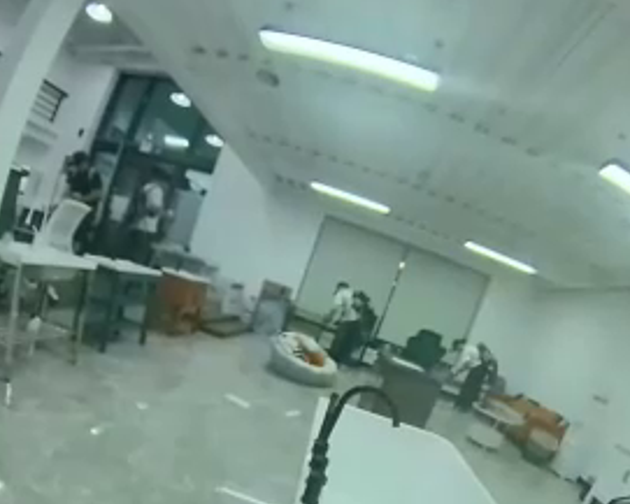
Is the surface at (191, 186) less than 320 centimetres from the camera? no
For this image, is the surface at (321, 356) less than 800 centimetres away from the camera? yes
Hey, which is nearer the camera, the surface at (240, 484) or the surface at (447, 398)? the surface at (240, 484)
